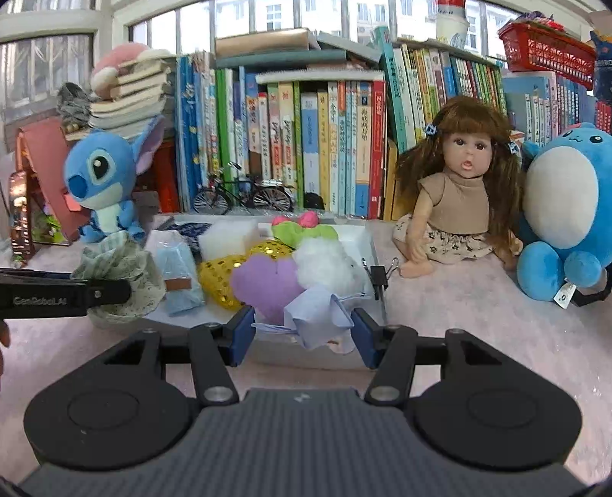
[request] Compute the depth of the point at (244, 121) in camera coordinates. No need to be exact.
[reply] 44 centimeters
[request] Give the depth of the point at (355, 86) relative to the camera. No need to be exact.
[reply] 40 centimeters
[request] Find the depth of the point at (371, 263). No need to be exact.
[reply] 32 centimeters
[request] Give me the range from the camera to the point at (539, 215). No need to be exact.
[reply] 27 centimeters
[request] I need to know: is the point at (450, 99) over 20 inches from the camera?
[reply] No
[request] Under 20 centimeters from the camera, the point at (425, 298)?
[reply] No
